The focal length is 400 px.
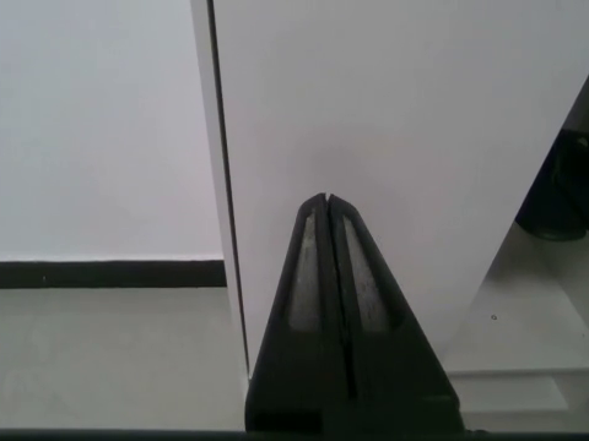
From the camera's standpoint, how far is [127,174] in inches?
23.09

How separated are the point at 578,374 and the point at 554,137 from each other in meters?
0.451

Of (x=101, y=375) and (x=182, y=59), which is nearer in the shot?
(x=182, y=59)

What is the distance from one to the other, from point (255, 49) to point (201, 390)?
53.4 cm

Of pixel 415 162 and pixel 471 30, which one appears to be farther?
pixel 415 162

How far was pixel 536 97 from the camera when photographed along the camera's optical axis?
0.831 ft

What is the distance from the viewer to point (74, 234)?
25.99 inches

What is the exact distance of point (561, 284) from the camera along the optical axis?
23.36 inches

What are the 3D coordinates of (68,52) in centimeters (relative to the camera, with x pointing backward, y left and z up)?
(-47.4, 26.6, 19.8)

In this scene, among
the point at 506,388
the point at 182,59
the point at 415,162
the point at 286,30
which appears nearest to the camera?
the point at 286,30

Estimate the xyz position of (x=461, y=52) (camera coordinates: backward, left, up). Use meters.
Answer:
(-0.231, -0.095, 0.096)

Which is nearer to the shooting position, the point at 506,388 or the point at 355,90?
the point at 355,90

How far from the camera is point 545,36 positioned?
0.751ft

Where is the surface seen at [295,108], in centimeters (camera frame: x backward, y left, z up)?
(-24.5, 0.0, 6.8)

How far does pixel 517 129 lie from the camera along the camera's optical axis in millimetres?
267

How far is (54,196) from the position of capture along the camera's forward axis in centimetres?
60.9

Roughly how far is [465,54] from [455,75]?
0.012 metres

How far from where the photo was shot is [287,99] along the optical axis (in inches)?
9.49

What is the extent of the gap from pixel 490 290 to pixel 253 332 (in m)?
0.377

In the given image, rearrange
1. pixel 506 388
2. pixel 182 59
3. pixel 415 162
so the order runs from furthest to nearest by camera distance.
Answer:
1. pixel 506 388
2. pixel 182 59
3. pixel 415 162

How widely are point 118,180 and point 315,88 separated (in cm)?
44.7

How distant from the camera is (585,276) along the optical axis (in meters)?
0.546

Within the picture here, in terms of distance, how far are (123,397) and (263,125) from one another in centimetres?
53.0
